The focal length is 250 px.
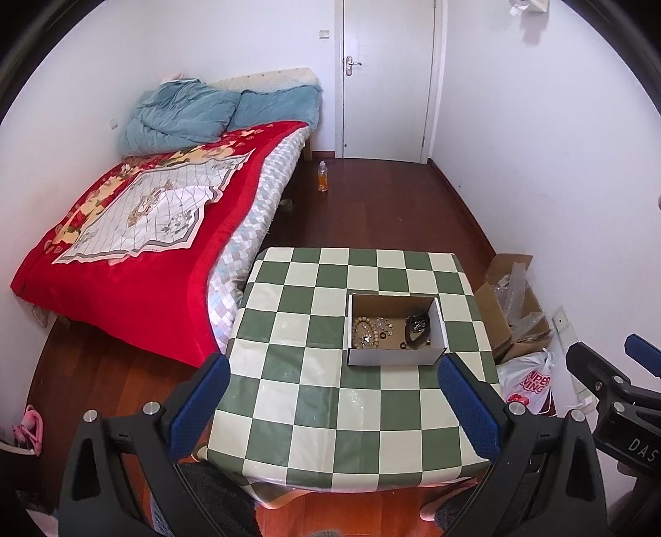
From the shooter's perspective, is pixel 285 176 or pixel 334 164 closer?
pixel 285 176

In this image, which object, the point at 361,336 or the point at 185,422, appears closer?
the point at 185,422

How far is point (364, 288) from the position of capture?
60.0cm

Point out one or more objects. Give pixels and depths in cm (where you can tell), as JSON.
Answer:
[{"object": "wooden bead bracelet", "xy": [362, 331]}, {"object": "red blanket", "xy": [153, 293], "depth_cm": 54.5}, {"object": "small open cardboard box", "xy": [395, 357], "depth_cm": 43.8}, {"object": "orange bottle", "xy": [322, 178], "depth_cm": 175.5}, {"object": "green-and-cream checkered table", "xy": [314, 397], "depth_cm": 42.4}, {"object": "white door", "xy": [384, 79], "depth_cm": 168.9}]

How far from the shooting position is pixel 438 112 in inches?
72.91

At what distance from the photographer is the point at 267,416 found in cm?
39.5

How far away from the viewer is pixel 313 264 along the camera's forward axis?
654mm

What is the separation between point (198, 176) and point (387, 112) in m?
1.822

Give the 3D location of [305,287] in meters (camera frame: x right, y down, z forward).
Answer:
(-0.065, 0.018, 0.603)

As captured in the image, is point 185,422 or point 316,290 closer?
point 185,422

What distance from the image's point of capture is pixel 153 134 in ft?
4.364

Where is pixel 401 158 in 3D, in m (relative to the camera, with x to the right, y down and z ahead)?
(0.700, -1.240, 2.299)

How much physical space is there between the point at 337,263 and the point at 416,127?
213.2cm

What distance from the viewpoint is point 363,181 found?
6.383 feet

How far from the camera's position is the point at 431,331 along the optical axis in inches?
19.60

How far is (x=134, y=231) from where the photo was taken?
0.732 meters

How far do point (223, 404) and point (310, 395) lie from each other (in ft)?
0.546

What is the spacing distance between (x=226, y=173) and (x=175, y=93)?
1.488m
